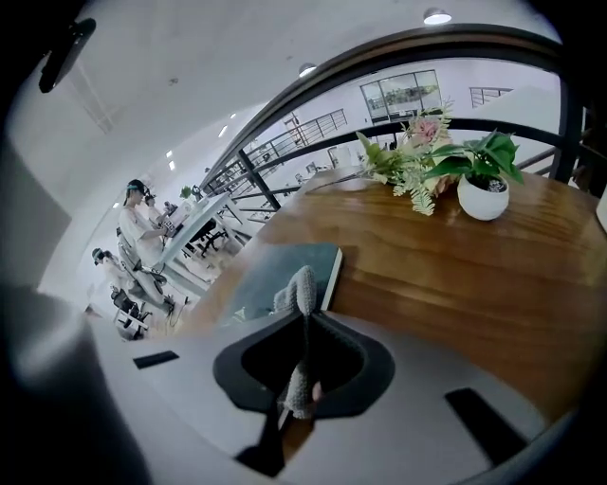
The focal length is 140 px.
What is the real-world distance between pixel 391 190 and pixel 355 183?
0.082m

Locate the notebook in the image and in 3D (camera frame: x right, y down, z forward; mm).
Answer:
(270, 282), at (-44, 50, 165)

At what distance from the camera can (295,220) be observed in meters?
0.271

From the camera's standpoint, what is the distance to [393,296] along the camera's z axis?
0.364ft

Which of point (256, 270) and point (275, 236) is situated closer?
point (256, 270)

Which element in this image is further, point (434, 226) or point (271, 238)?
point (271, 238)

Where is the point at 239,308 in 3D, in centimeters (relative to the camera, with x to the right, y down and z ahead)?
(-8.4, 8.4, 15.9)

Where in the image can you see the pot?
[483, 194]

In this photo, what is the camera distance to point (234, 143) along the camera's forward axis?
2.230ft

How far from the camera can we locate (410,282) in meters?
0.110

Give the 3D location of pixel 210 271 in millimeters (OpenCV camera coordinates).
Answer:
(-1438, 451, 1860)

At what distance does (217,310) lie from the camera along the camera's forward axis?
0.641ft

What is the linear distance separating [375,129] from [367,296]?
44.3cm

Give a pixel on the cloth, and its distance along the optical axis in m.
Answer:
(299, 284), 0.111 m

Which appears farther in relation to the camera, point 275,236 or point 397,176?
point 275,236

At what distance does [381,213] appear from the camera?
0.596 ft

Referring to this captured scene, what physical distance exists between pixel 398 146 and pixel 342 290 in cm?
22.8

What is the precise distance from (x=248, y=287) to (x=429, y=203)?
0.248 meters

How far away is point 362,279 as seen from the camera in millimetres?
135

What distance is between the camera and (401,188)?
0.177 meters
